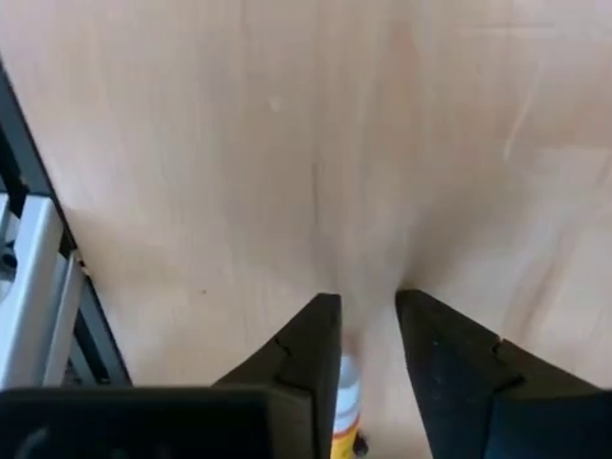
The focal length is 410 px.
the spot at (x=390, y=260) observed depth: 102 mm
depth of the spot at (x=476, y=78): 74 mm
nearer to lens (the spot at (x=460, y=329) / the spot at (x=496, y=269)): the spot at (x=460, y=329)
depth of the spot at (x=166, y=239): 110 mm
